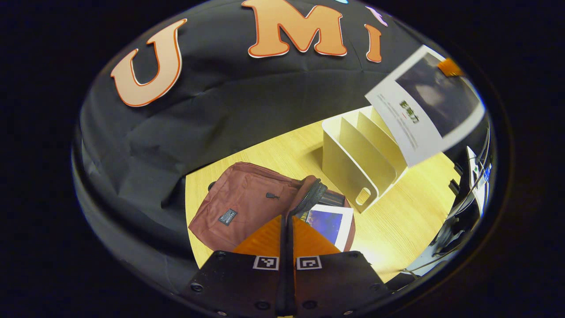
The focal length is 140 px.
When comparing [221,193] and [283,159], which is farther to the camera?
[283,159]

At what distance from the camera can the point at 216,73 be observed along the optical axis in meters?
0.28

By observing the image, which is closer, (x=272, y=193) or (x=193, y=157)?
(x=272, y=193)

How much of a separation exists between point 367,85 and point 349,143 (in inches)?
19.53

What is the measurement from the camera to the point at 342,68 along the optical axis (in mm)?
418

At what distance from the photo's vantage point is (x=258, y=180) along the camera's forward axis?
381mm

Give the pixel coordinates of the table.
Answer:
(410,216)

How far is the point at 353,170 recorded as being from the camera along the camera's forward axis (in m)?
0.32

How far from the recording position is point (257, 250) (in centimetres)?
8.0

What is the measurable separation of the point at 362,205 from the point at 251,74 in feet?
1.75

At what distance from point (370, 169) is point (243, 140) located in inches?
18.64

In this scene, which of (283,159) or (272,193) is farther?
(283,159)

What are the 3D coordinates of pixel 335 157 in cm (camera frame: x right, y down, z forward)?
(15.3, -1.4, 37.0)

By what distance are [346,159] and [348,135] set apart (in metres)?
0.12

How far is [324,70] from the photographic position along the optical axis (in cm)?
40.6

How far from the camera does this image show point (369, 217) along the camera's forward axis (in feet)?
1.10

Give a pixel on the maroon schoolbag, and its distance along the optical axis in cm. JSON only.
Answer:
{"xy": [247, 201], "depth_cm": 34.9}

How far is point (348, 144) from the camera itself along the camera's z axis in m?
0.42

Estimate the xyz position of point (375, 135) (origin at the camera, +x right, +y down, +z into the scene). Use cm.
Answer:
(30.6, -9.6, 37.5)
